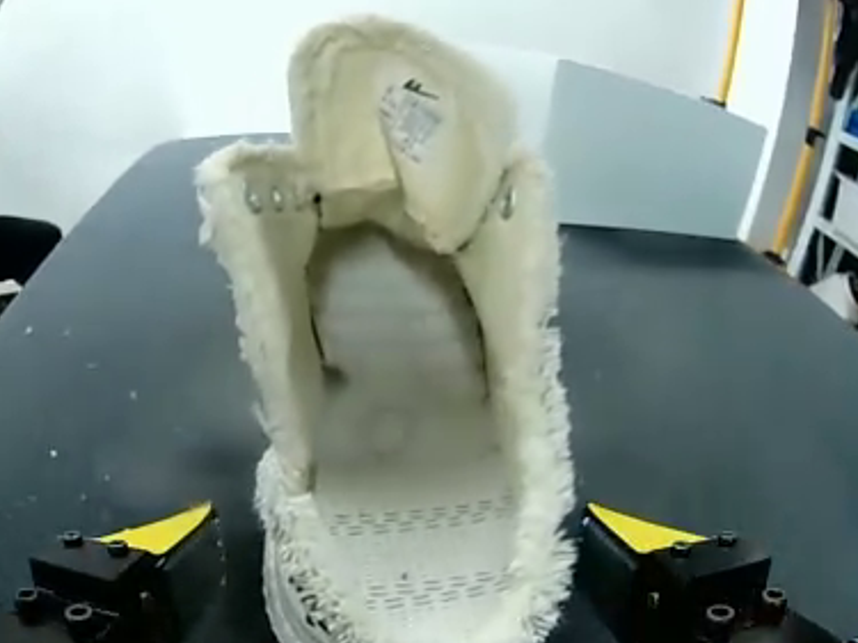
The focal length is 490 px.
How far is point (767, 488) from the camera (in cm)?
16.1
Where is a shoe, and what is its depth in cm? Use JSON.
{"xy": [403, 488], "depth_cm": 14.4}
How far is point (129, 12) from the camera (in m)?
1.02
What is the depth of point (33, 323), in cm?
21.2
